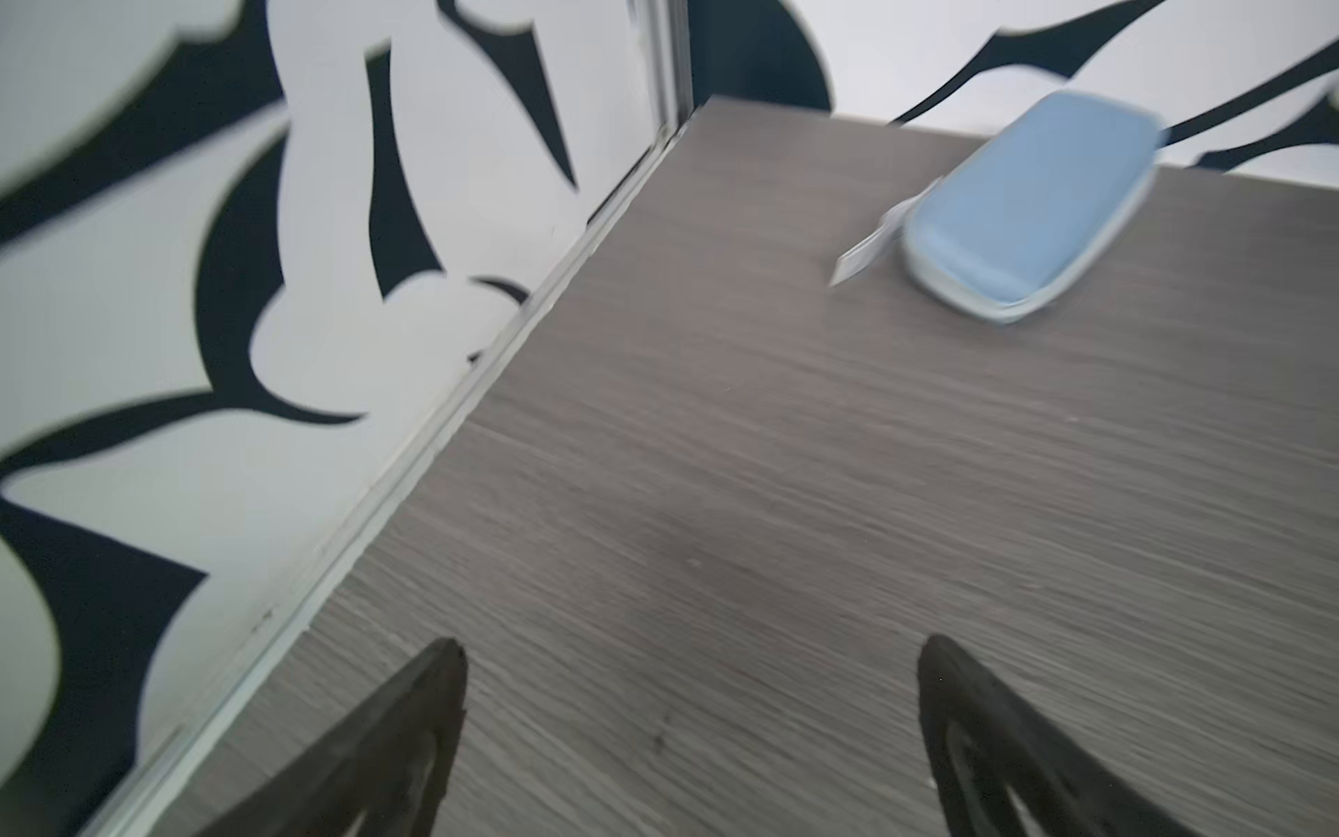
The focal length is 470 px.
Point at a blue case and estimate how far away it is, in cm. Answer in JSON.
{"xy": [1029, 209], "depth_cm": 24.8}
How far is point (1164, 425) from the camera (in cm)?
21.5
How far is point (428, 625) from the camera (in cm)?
19.4
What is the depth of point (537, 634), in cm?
18.8
